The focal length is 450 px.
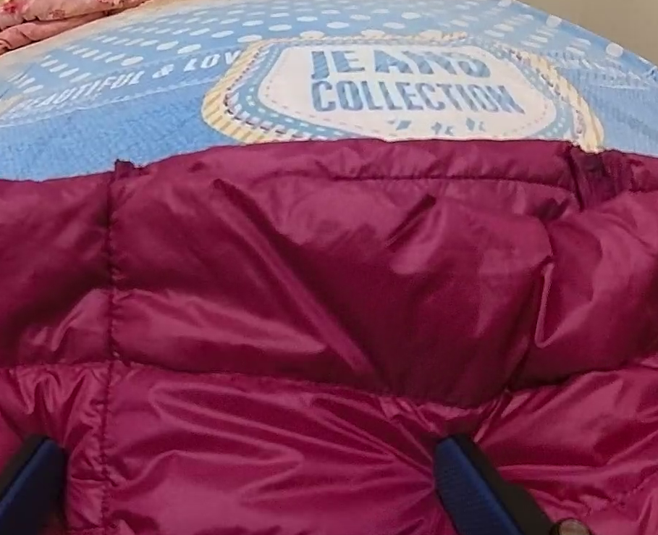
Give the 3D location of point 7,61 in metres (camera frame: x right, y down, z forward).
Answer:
(-0.659, -0.475, 0.694)

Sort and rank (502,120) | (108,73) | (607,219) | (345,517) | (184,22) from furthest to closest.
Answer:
(184,22) > (108,73) > (502,120) > (607,219) > (345,517)

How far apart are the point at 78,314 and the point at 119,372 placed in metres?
0.020

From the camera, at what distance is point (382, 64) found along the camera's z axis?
36.8cm

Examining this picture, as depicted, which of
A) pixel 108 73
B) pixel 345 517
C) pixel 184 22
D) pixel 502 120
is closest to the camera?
pixel 345 517

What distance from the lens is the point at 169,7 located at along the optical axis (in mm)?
785

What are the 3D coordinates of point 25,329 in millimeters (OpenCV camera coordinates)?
(-80, 15, 97)

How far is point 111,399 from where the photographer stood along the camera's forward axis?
9.3cm

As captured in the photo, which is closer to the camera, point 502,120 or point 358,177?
point 358,177

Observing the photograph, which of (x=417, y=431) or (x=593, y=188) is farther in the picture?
(x=593, y=188)

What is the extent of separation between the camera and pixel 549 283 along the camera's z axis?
0.102m

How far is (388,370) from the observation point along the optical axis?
0.102 metres

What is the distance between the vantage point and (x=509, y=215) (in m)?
0.110

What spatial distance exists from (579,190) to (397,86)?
0.778 ft

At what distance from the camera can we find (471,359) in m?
0.101

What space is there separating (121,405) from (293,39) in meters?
0.459

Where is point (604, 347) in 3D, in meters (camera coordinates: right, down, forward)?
(0.074, 0.018, 0.099)

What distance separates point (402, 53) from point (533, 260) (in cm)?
36.4

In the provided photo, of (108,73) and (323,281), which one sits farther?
(108,73)

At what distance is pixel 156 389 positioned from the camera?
9.5cm

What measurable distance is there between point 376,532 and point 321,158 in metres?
0.093

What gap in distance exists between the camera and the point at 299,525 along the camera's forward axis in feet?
0.265

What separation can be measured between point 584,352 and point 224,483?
9.3 cm
